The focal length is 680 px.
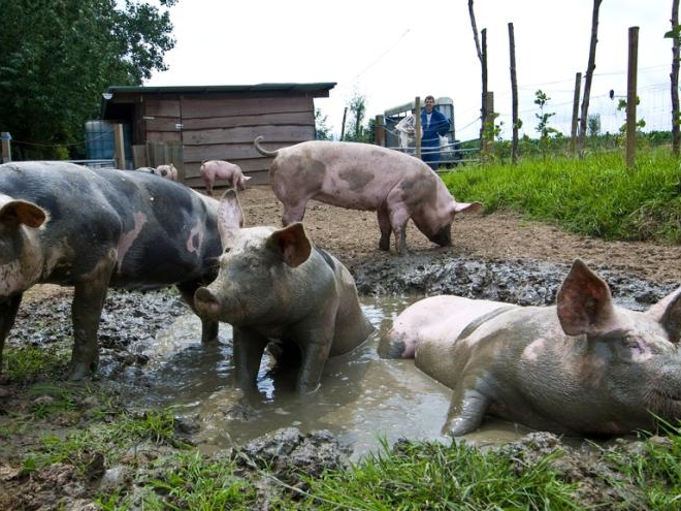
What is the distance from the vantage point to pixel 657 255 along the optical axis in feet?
19.4

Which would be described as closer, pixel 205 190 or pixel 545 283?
pixel 545 283

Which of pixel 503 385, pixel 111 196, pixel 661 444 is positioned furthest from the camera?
pixel 111 196

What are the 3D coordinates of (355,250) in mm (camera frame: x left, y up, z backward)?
(-171, 59, -7807)

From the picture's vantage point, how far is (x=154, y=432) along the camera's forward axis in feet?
9.31

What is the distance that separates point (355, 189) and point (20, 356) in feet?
13.9

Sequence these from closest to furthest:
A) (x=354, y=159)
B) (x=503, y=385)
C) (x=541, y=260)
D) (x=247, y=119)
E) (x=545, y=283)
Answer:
(x=503, y=385)
(x=545, y=283)
(x=541, y=260)
(x=354, y=159)
(x=247, y=119)

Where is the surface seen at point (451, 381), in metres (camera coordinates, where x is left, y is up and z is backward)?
(-0.56, -0.64, -3.45)

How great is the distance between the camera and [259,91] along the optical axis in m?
16.8

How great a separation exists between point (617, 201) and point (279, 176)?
146 inches

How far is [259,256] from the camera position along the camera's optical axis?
3.26 m

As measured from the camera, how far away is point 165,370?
3.97 meters

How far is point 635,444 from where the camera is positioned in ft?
7.70

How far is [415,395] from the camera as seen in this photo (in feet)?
11.2

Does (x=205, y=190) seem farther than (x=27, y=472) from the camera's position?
Yes

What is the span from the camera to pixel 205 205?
14.7 ft

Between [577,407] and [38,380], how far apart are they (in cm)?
262

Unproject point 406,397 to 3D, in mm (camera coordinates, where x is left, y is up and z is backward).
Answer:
(-326, -710, -3394)

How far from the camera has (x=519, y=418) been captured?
2.87 metres

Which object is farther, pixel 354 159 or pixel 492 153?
pixel 492 153

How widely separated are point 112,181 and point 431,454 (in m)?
2.41

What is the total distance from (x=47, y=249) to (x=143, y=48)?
42.0 meters

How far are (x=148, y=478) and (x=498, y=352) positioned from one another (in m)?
1.52
